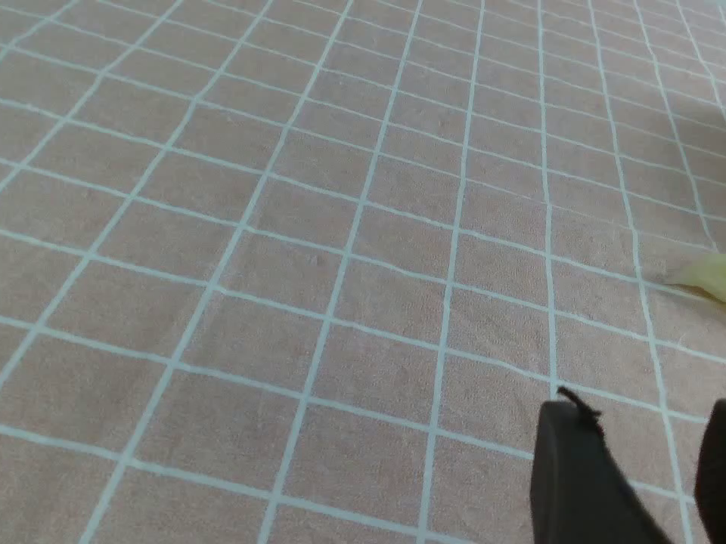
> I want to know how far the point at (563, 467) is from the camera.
The point at (563, 467) sits about 9.3 centimeters away.
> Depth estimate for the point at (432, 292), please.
30.5 centimeters.
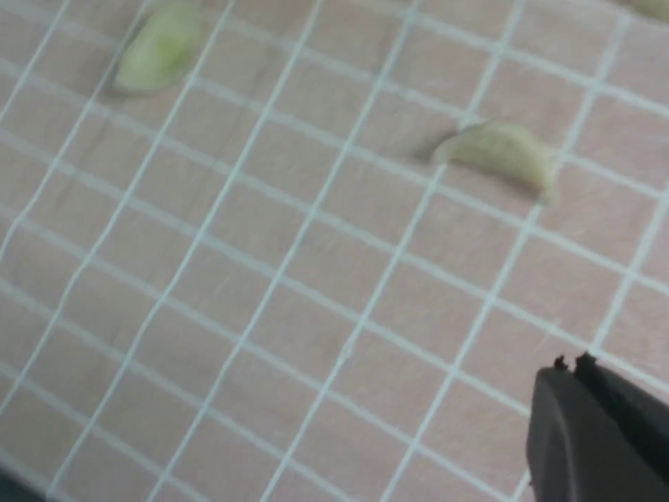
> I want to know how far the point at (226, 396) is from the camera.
The point at (226, 396) sits about 31.7 centimeters away.
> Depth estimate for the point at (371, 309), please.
31.1 centimeters.
